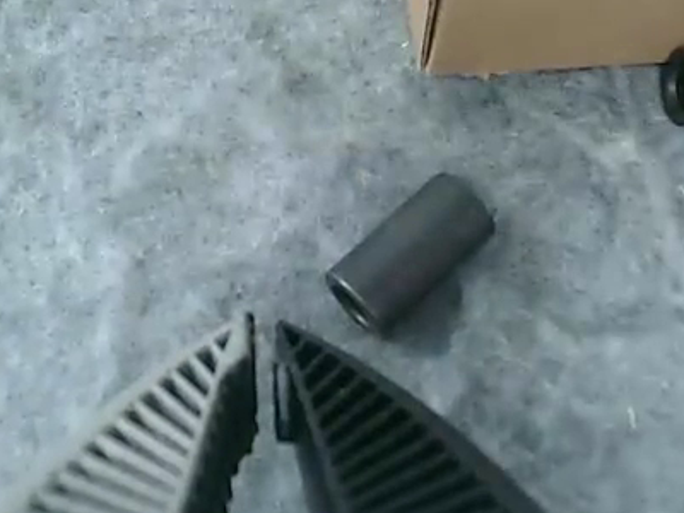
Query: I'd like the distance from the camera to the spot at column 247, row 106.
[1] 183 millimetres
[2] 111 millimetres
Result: 1
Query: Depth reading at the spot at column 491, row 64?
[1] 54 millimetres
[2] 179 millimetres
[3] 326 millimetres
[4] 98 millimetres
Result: 2
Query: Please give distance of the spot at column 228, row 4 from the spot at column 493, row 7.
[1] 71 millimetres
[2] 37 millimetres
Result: 1
